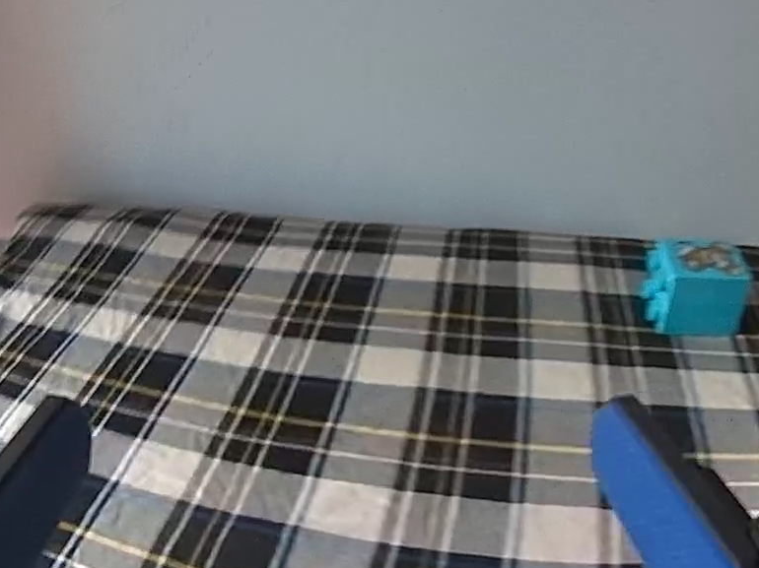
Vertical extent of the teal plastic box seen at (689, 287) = 3.0 cm
